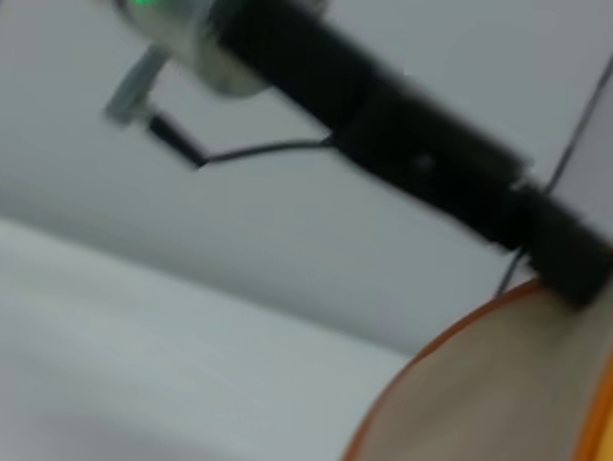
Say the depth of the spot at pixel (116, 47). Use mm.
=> Around 782 millimeters.
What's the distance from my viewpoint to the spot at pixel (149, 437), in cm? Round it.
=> Around 57 centimeters.
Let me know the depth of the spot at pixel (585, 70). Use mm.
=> Around 891 millimeters.
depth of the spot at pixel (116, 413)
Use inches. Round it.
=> Around 23 inches.
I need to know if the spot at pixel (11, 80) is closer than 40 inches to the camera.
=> Yes.
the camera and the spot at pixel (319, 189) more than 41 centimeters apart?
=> Yes.
